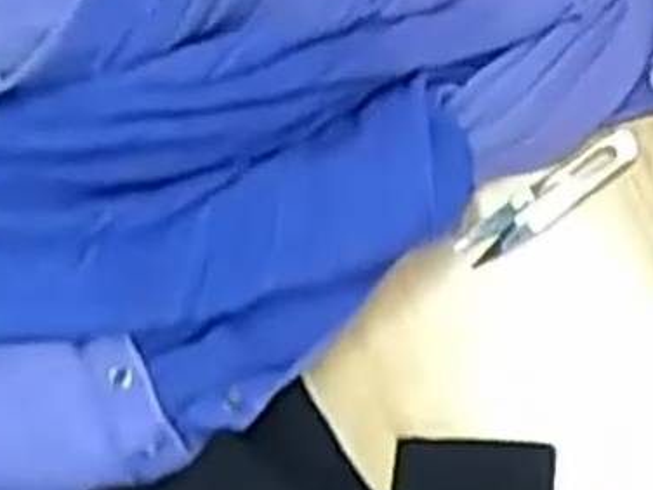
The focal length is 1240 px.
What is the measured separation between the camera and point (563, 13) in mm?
612

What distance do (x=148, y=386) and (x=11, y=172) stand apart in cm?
10.6

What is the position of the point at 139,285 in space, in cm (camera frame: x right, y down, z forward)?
(-7.7, 1.8, 55.9)

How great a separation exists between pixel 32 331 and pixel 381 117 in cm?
18.2

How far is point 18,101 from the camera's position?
540 mm

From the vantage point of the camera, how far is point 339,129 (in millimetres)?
596

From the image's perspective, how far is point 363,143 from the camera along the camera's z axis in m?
0.60

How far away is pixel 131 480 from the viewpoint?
56.1 centimetres

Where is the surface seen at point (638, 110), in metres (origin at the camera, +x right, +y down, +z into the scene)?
(0.159, -0.070, 0.621)

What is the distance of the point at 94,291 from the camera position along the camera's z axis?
552 millimetres

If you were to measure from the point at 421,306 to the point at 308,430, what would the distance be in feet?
0.27

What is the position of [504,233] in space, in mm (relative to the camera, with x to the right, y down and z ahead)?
(89, -6, 619)

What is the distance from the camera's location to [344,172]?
59.6 centimetres

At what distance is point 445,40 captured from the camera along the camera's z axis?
60.1 centimetres

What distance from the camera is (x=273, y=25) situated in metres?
0.59
